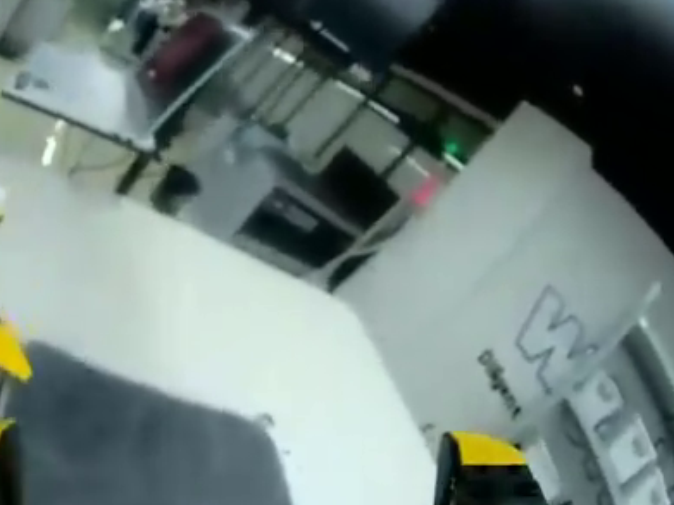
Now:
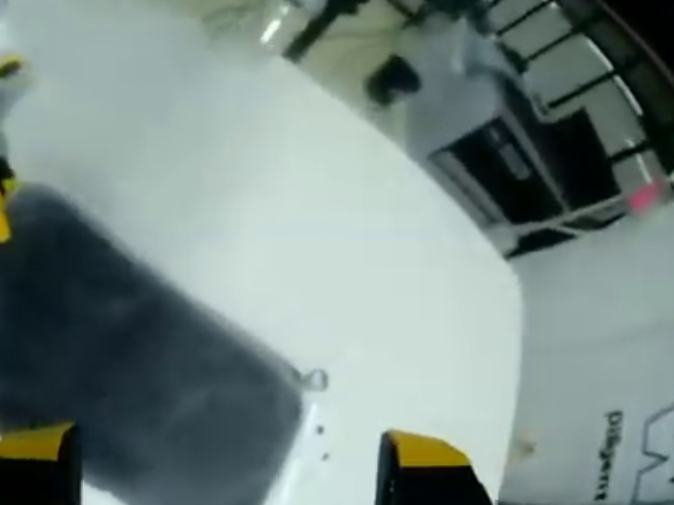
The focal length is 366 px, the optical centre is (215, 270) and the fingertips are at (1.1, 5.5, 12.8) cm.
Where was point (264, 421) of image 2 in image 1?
[257, 460]
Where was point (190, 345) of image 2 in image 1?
[188, 426]
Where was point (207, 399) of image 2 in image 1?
[218, 459]
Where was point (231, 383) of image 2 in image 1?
[225, 443]
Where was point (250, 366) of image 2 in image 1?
[229, 427]
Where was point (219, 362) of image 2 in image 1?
[211, 432]
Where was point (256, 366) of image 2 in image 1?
[233, 426]
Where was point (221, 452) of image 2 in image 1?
[246, 489]
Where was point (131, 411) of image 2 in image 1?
[176, 488]
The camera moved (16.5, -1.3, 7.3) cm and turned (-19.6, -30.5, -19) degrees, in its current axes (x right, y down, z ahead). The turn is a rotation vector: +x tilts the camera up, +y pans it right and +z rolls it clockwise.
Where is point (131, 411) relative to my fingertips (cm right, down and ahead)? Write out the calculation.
In image 1: (176, 488)
Lens distortion: large, but it mostly cancels out here
With the camera's turn undone = (176, 488) rotated by (19.6, 30.5, 19) degrees = (325, 357)
Parallax in x = 325 - 131 = 194 px
Pixels from centre = 325 - 215 = 110 px
Depth = (focal length * move right - pixels from centre * move ahead) / parallax = (366 * 16.5 - 110 * 7.3) / 194 = (6039 - 803) / 194 = 5236 / 194 = 27.0 cm
Right of the camera ≈ -6.6 cm
Down from the camera ≈ 11.2 cm
From the fingertips = (right, down, depth) - fingertips = (-6.6, 11.2, 27.0) - (1.1, 5.5, 12.8) = (-7.7, 5.7, 14.2) cm
If I closed now, would that point be between the fingertips? no
